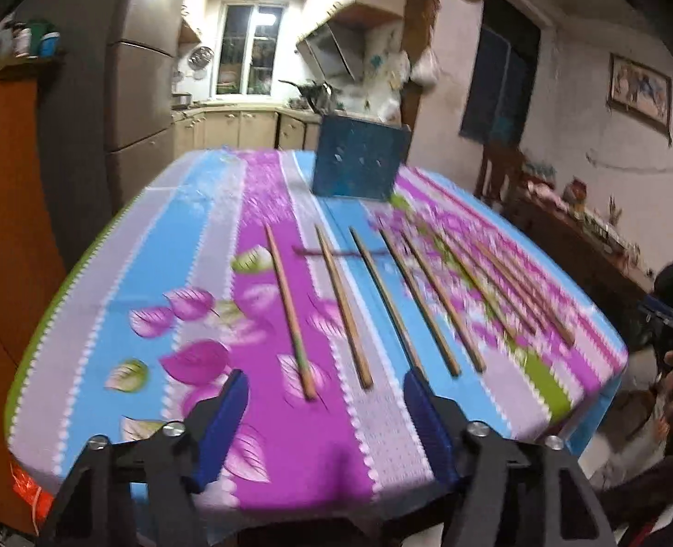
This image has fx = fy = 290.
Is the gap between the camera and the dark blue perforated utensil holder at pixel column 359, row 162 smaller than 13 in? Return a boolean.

False

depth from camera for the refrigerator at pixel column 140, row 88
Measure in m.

It's roughly 0.621 m from the lens.

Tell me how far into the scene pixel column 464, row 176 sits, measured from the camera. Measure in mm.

About 1860 mm from the camera.

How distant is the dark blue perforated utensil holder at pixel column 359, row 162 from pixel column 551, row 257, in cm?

They're about 109.7 cm apart.

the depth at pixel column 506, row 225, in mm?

Roughly 585 mm.

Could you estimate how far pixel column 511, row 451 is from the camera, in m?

Approximately 0.060 m.

